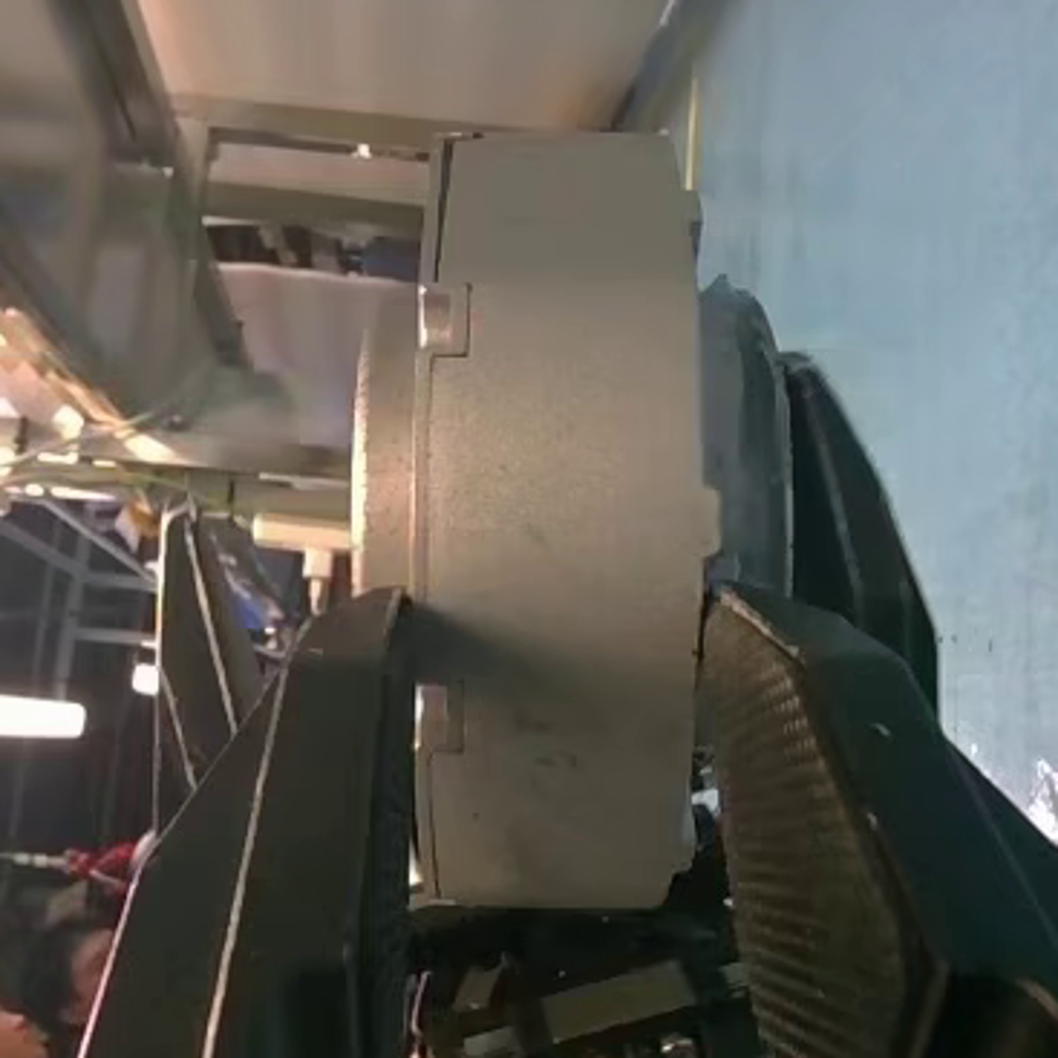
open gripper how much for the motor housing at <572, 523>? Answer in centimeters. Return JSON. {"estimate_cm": 3.3}
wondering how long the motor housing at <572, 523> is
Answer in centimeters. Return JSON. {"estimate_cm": 7.6}
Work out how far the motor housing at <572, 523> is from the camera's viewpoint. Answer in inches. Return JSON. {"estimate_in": 3.9}
